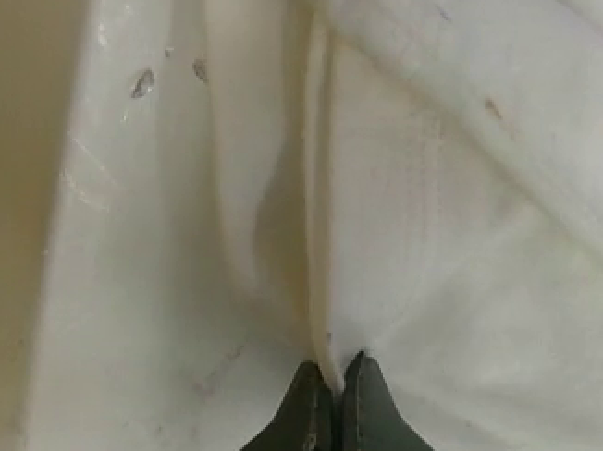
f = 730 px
Quick one: fingertip distance to the cloth @ [572, 119]? Answer: Approximately 2.7 in.
